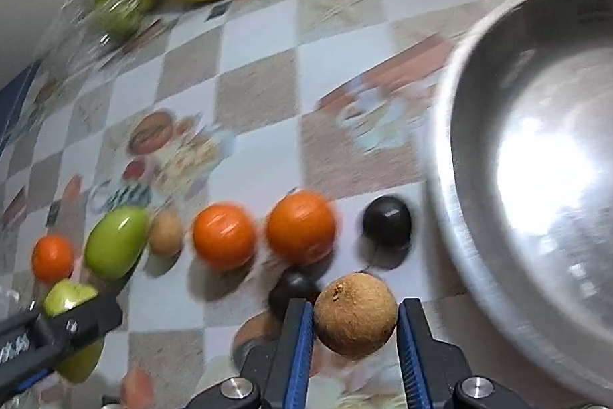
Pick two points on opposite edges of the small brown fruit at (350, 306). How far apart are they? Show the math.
Real span ≈ 2.4 cm
Opposite edges: (337, 279), (373, 352)
Span in the image = sqrt((373 - 337)^2 + (352 - 279)^2) = 81 px
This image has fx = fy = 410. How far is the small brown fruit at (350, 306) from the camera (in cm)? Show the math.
Depth = focal length * real span / span in the image = 410 * 2.4 / 81 = 12.1 cm
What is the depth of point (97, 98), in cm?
34.6
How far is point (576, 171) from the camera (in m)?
0.183
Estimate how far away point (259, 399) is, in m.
0.075
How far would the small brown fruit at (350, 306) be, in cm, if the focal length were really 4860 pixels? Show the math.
Depth = focal length * real span / span in the image = 4860 * 2.4 / 81 = 144.0 cm
